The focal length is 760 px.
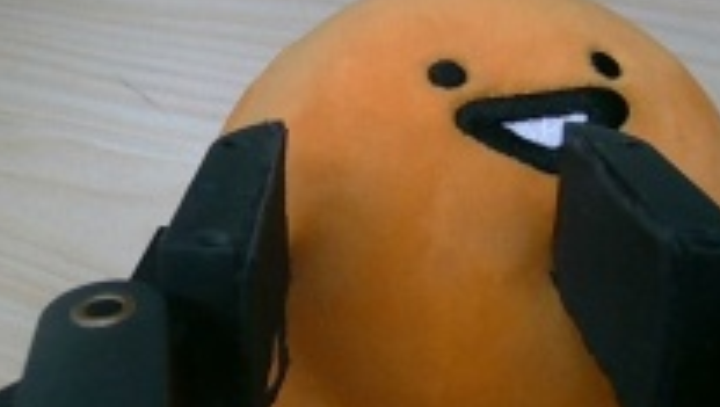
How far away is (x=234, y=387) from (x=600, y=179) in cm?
4.5

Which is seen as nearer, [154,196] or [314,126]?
[314,126]

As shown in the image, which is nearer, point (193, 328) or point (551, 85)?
point (193, 328)

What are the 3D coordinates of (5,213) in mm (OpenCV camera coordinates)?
(-119, 3, 254)

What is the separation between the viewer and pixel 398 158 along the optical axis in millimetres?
99

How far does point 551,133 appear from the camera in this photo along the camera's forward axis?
101 millimetres

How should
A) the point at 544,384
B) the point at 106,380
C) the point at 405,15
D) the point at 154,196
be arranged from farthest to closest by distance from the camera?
1. the point at 154,196
2. the point at 405,15
3. the point at 544,384
4. the point at 106,380

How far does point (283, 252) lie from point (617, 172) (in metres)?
0.040

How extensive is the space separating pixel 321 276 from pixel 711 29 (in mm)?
213

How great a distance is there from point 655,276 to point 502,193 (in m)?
0.028

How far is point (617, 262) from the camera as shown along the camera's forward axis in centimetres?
8.0

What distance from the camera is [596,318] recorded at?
3.38 inches

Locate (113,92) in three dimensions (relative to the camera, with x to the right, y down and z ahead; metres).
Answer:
(-0.091, -0.041, 0.276)

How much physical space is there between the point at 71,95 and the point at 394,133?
21.2 cm

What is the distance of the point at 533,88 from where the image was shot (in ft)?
0.343

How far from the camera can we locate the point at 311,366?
0.317 ft

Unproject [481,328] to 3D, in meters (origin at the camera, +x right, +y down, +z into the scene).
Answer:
(0.015, 0.015, 0.092)

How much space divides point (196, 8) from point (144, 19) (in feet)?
0.070

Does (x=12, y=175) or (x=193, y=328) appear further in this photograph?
(x=12, y=175)

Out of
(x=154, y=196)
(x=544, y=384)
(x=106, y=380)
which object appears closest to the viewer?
(x=106, y=380)

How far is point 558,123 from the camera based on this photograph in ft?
0.331

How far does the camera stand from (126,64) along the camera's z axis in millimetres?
283

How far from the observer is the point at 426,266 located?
94mm
